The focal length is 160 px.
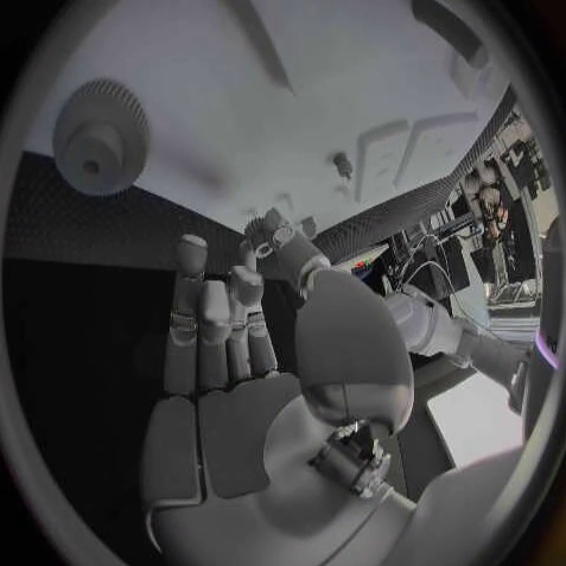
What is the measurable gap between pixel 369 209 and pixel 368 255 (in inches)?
49.73

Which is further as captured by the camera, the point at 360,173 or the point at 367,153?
the point at 360,173

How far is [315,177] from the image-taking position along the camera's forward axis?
0.15 meters

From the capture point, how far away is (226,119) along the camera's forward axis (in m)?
0.07

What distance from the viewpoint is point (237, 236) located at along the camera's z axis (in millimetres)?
215

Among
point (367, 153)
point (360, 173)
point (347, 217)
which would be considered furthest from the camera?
point (347, 217)

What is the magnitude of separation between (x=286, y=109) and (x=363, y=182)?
0.13 metres

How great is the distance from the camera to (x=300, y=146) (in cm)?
10.9

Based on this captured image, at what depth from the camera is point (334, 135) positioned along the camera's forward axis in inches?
4.14

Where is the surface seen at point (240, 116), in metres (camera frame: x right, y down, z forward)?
(-0.025, -0.080, 0.074)

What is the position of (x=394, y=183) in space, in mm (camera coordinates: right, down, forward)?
(166, -118, 187)

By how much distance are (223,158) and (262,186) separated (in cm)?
4.9

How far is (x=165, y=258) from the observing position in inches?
7.19

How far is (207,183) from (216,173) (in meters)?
0.01

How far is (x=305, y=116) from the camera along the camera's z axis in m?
0.09

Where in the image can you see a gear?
[101, 132]

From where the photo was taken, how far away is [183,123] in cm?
6.3

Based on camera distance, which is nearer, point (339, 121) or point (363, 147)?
point (339, 121)
